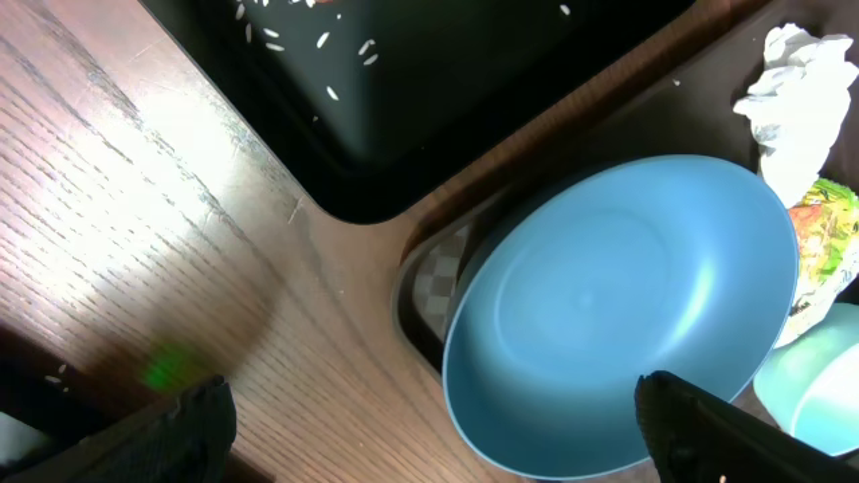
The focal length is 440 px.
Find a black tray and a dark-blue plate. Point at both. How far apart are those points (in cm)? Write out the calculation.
Black tray: pixel (443, 121), depth ≈ 20.7 cm
Dark-blue plate: pixel (618, 309), depth ≈ 27.6 cm
Offset in the image plane ≈ 15.0 cm
Depth offset = 27.6 - 20.7 = 6.9 cm
Total distance = √(offset in the image plane² + depth offset²) = √(15.0² + 6.9²) = 16.5 cm
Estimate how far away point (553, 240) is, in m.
0.24
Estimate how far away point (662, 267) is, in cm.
26.9
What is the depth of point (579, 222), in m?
0.24
